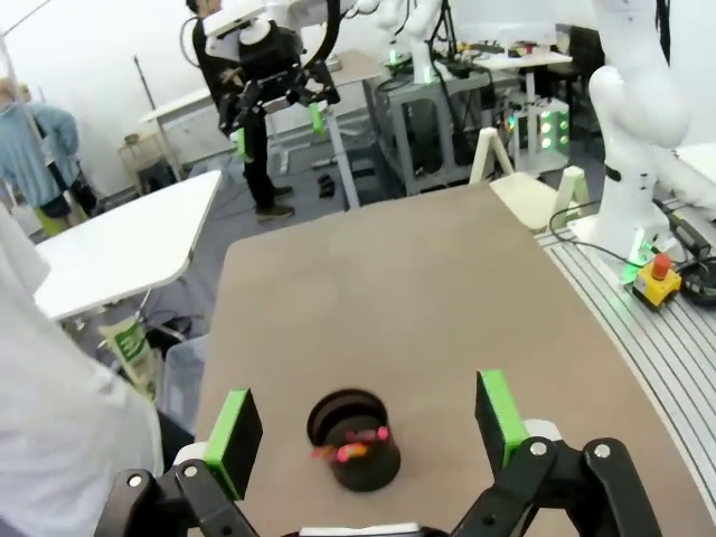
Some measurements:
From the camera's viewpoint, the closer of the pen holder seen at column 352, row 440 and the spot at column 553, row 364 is the pen holder seen at column 352, row 440.
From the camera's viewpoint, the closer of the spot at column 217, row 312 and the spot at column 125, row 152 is the spot at column 217, row 312.
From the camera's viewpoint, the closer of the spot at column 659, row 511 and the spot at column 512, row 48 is the spot at column 659, row 511.
